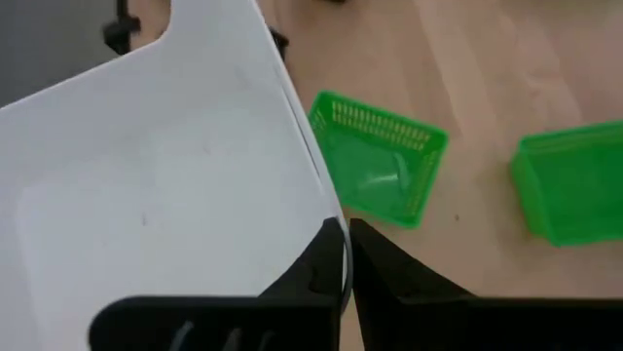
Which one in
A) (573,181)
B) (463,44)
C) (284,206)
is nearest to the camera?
(284,206)

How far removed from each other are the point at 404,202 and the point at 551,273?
17.1cm

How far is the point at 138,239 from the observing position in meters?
0.194

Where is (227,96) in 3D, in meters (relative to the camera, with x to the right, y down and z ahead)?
(-0.053, -0.049, 0.193)

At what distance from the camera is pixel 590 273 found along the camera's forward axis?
1.087ft

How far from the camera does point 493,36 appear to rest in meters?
0.397

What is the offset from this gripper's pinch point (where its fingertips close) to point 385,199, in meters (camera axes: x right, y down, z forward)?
(0.076, 0.009, 0.266)

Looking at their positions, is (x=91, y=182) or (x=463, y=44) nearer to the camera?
(x=91, y=182)

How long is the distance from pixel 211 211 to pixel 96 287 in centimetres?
8.9

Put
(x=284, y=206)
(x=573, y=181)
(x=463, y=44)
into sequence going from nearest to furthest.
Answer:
(x=284, y=206) < (x=573, y=181) < (x=463, y=44)

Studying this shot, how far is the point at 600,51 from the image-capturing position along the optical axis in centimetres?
37.4

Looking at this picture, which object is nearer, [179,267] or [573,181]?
[179,267]

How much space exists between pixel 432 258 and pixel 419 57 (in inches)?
9.96

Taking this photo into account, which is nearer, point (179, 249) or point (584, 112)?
point (179, 249)

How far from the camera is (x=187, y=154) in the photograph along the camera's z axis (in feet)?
0.638

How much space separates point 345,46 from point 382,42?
0.049 meters

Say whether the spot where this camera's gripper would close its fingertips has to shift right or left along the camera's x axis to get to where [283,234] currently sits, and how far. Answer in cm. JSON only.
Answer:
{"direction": "left", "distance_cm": 2.8}

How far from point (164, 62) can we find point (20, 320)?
0.182 metres

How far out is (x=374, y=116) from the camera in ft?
1.173

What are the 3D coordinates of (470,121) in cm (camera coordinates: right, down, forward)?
(19.1, -6.7, 38.0)

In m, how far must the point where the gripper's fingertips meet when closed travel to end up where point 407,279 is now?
0.047

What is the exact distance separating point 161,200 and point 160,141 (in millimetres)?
37

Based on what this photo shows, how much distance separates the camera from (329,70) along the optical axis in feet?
1.376

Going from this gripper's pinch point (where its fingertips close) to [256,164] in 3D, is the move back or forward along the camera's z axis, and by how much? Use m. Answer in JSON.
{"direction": "forward", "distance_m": 0.079}

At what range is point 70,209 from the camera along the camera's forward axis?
20.1 cm

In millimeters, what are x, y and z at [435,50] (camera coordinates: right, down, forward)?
(158, -163, 404)

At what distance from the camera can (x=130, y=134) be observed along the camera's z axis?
19.9cm
